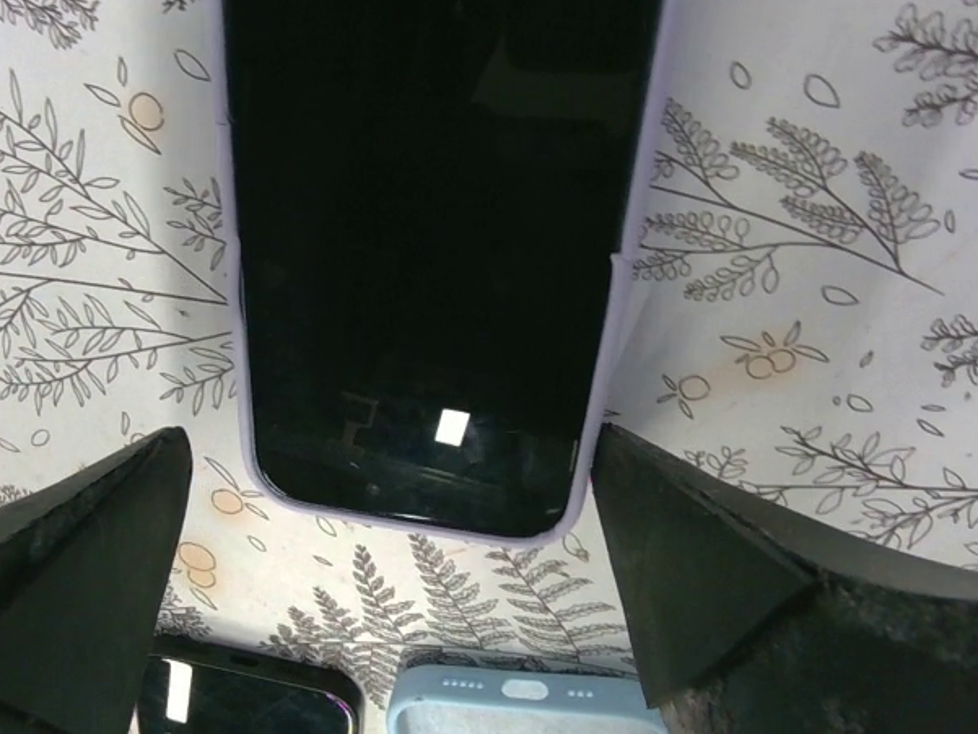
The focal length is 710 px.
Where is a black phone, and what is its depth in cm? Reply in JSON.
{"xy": [435, 70], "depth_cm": 11.5}
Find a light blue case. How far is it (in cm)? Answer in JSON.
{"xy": [449, 700], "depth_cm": 18.2}
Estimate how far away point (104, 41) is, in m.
0.136
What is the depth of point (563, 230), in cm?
12.2
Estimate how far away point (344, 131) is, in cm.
12.2
